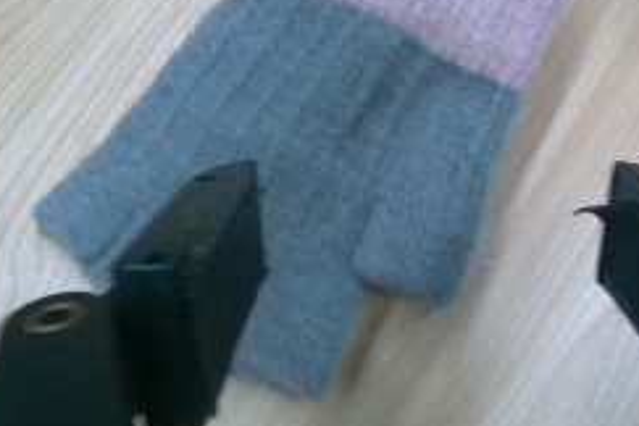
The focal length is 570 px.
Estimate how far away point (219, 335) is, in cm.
8.0
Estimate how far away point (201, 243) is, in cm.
7.6
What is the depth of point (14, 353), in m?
0.063
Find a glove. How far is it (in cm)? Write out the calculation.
Position in the image: (364, 122)
Endpoints: (219, 3), (477, 227)
Size in pixels = sqrt((477 - 219)**2 + (227 - 3)**2) = 342 px
Real size ~ 9.8 cm
Depth = focal length * real size / size in pixels = 570 * 9.8 / 342 = 16.3 cm
